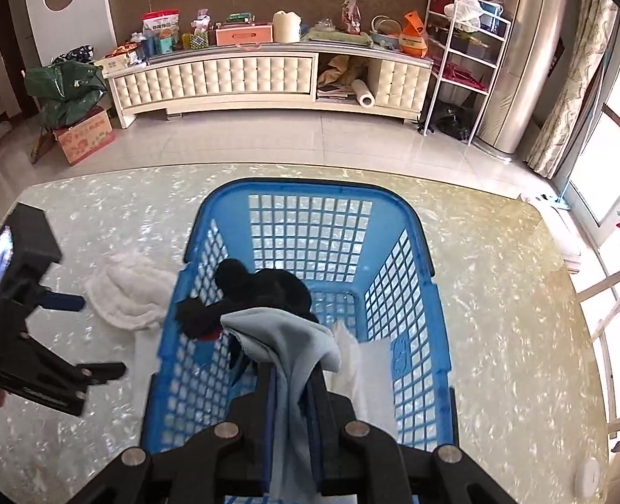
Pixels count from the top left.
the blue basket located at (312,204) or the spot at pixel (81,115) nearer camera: the blue basket located at (312,204)
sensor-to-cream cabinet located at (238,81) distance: 124.0 cm
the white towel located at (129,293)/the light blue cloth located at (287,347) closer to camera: the light blue cloth
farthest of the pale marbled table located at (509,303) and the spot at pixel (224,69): the spot at pixel (224,69)
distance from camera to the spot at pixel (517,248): 38.8 cm
